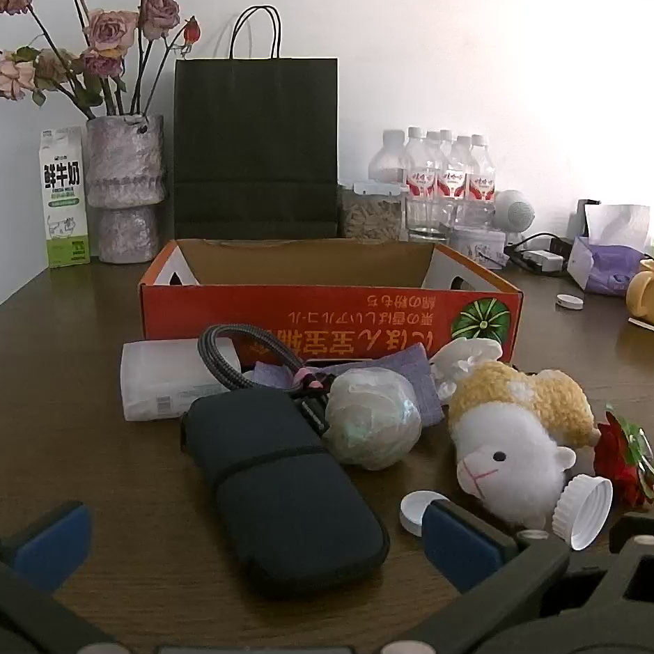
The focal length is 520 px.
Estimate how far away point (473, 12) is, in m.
0.73
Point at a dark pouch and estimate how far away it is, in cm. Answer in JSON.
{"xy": [302, 534], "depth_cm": 23.4}
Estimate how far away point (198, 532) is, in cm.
27.0
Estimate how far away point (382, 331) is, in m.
0.43
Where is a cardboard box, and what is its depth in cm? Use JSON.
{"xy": [333, 298], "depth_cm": 41.1}
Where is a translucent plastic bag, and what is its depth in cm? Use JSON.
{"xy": [372, 414], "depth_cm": 28.8}
